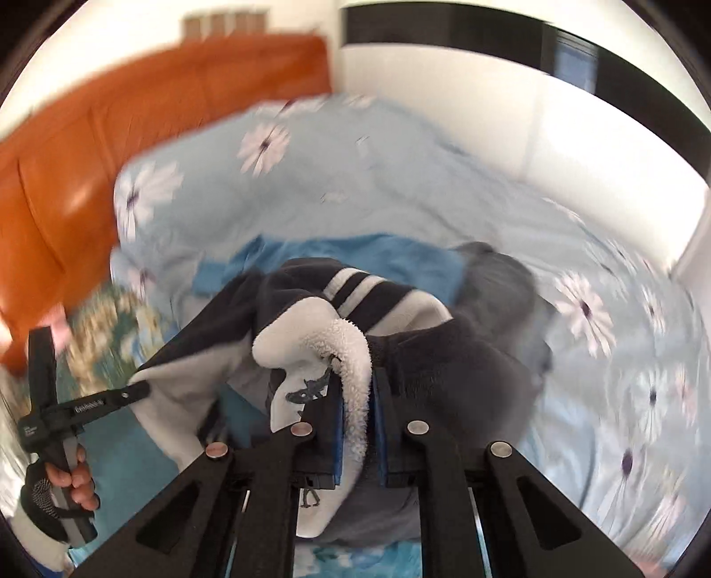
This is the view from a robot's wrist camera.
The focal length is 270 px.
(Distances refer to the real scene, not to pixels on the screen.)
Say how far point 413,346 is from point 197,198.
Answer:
56.7 centimetres
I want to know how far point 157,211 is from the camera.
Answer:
Somewhere near 43.6 centimetres.
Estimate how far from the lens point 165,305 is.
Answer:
Looks like 44.0 centimetres.
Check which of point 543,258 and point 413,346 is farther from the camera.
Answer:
It's point 543,258.
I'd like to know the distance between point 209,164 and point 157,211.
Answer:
Around 16.7 centimetres, point to point.
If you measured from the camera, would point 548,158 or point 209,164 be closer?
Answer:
It looks like point 209,164 is nearer.
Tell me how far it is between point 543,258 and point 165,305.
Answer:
Estimated: 86.5 centimetres.
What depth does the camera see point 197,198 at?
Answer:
48.5 centimetres, roughly.
